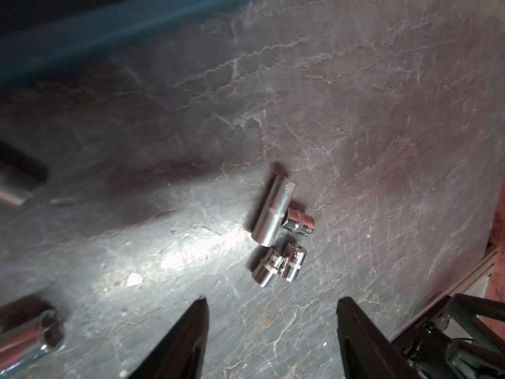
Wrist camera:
[INFO] true width of the long silver socket @ (x=282, y=188): 1.7 cm.
[INFO] the long silver socket @ (x=282, y=188) overall length: 4.7 cm.
[INFO] camera-to-long silver socket @ (x=282, y=188) distance: 15.1 cm.
